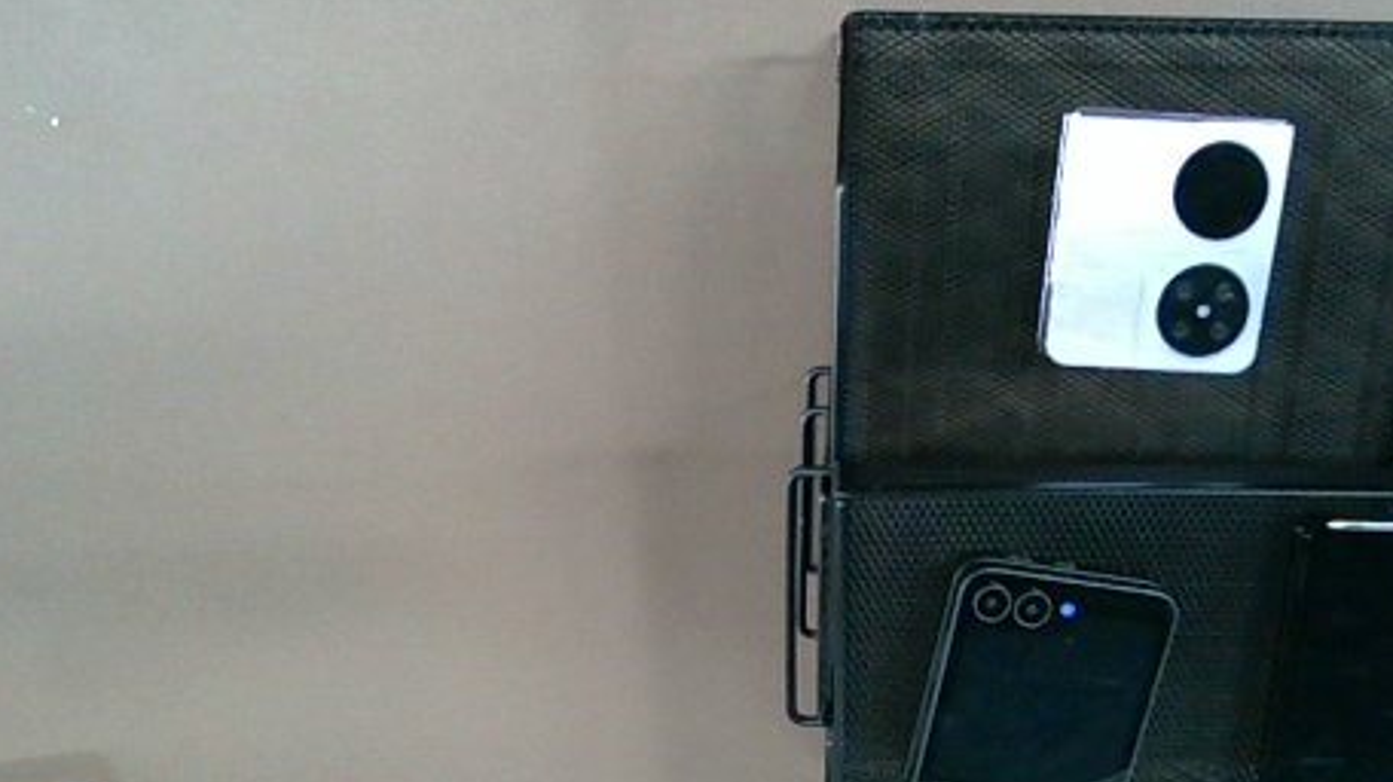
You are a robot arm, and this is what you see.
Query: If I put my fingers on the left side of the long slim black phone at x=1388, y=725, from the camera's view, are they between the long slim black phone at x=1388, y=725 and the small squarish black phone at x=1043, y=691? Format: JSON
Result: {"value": "yes"}
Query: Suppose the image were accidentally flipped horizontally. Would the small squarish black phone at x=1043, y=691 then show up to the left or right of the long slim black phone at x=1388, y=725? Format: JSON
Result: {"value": "right"}
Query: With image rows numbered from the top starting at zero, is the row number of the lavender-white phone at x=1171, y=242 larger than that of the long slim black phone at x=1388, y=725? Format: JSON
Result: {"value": "no"}
